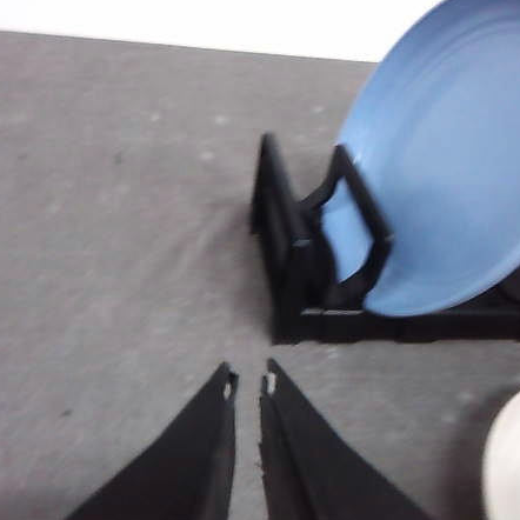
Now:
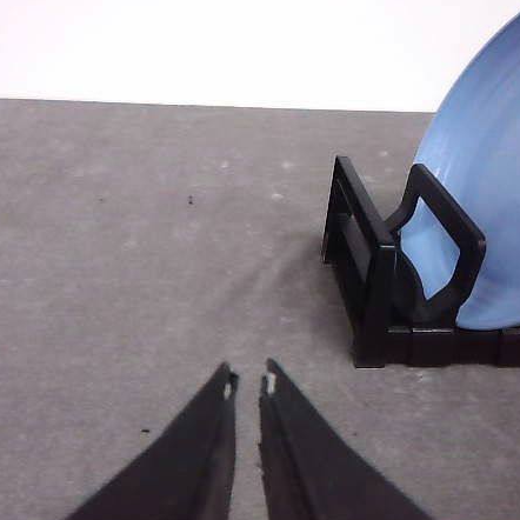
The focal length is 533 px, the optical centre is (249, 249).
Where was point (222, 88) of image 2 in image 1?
[156, 25]
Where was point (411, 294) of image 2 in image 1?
[325, 277]
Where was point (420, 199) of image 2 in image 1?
[342, 180]
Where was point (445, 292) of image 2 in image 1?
[356, 277]
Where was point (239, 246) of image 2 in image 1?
[167, 213]
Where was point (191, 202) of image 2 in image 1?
[118, 161]
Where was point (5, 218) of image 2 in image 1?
out of view
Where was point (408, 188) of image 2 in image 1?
[331, 169]
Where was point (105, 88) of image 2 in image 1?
[27, 18]
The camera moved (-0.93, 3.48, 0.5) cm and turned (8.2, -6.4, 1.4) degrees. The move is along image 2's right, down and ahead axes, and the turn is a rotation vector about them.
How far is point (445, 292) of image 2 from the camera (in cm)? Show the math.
Same point in image 1: (356, 277)
Lens distortion: small
Corrected for the turn = (356, 277) rotated by (-8.2, 6.4, -1.4) degrees = (424, 353)
Disparity in y = 353 - 292 = 61 px
Pixels from centre = 353 - 249 = 104 px
Depth = (focal length * move down - pixels from centre * move ahead) / disparity = (533 * 3.48 - 104 * 0.5) / 61 = (1854.84 - 52) / 61 = 1802.84 / 61 = 29.6 cm
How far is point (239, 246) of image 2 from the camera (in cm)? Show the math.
Same point in image 1: (167, 213)
Lens distortion: small
Corrected for the turn = (167, 213) rotated by (-8.2, 6.4, -1.4) degrees = (227, 291)
Disparity in y = 291 - 246 = 45 px
Pixels from centre = 291 - 249 = 42 px
Depth = (focal length * move down - pixels from centre * move ahead) / disparity = (533 * 3.48 - 42 * 0.5) / 45 = (1854.84 - 21) / 45 = 1833.84 / 45 = 40.8 cm
